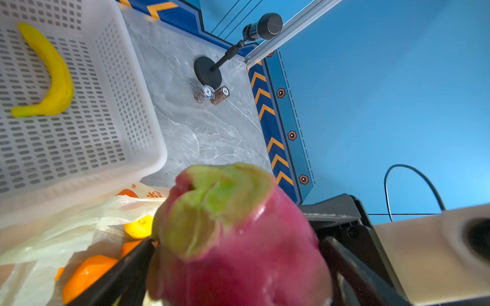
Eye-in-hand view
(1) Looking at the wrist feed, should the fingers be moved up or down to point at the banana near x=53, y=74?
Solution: up
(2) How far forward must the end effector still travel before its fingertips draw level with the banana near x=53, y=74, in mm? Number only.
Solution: 267
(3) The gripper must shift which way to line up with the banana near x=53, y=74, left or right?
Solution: left
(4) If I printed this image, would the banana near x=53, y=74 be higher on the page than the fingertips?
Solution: yes
